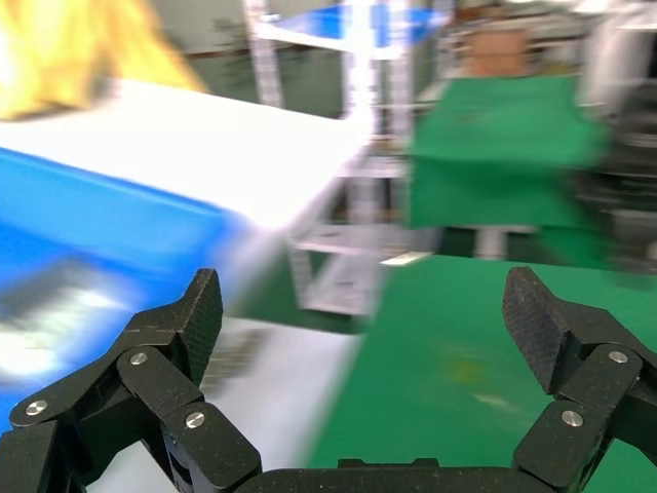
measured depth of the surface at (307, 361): 76 cm.
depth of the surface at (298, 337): 81 cm.
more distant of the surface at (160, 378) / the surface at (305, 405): The surface at (305, 405).
